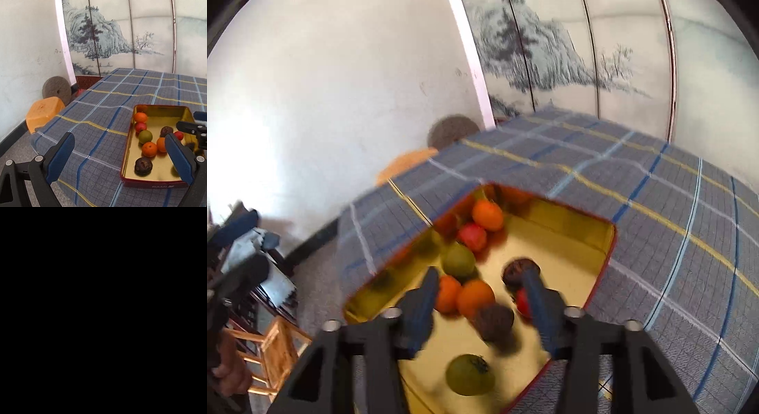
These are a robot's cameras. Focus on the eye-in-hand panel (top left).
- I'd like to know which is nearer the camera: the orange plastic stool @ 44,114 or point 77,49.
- the orange plastic stool @ 44,114
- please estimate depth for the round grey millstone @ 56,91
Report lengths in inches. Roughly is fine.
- 63 inches
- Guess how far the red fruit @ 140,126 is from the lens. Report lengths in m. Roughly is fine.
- 0.30 meters
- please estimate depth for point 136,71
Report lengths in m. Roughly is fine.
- 0.74 meters
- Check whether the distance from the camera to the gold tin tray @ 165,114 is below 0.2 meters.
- no
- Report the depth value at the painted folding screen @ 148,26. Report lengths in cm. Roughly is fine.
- 89 centimeters
